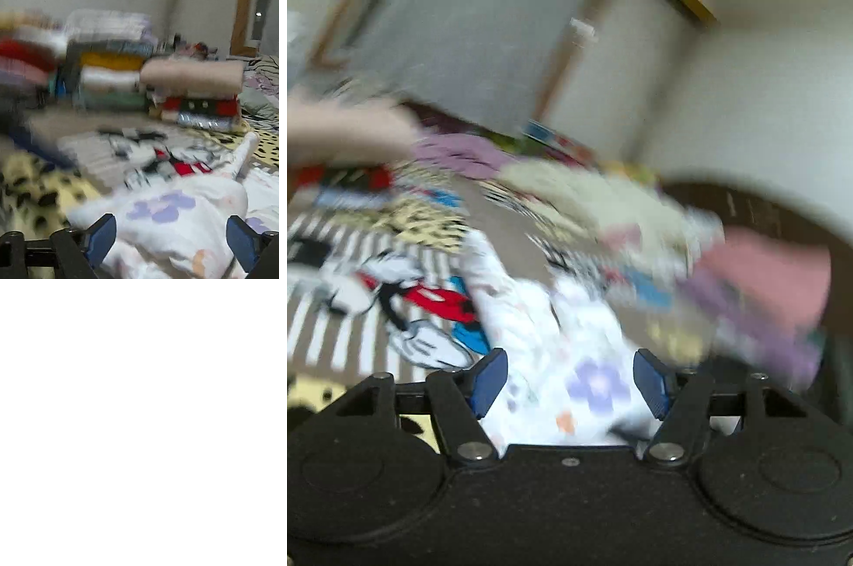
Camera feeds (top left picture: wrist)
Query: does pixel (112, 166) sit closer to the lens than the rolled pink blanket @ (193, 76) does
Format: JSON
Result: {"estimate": true}
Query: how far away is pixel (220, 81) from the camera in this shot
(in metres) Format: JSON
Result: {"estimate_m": 0.592}
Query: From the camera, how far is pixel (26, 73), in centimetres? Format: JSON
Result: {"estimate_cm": 64.6}
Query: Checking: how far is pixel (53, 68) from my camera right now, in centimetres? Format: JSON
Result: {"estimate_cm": 68.5}
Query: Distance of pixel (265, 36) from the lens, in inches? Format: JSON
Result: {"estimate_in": 67.6}
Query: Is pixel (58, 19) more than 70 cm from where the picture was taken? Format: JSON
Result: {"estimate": true}
